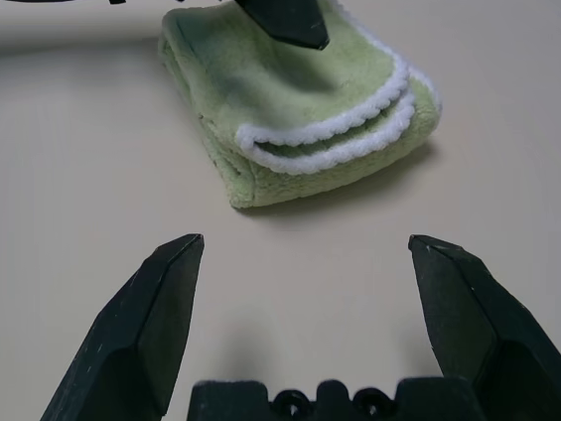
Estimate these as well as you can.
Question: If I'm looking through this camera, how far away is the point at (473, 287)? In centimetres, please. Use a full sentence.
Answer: The estimated depth of the point at (473, 287) from the camera is 9.0 cm.

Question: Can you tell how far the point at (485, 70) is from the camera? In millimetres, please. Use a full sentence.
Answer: Along the camera's viewing axis, the point at (485, 70) is 337 mm out.

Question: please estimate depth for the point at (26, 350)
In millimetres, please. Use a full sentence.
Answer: Seen from the camera, the point at (26, 350) lies at a depth of 152 mm.

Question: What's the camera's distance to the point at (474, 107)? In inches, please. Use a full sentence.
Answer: From the viewpoint of this photo, the point at (474, 107) is 11.8 in away.

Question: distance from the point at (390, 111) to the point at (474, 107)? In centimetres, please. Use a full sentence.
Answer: The distance separating the point at (390, 111) and the point at (474, 107) is roughly 12.2 cm.

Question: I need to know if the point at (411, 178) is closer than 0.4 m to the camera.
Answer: yes

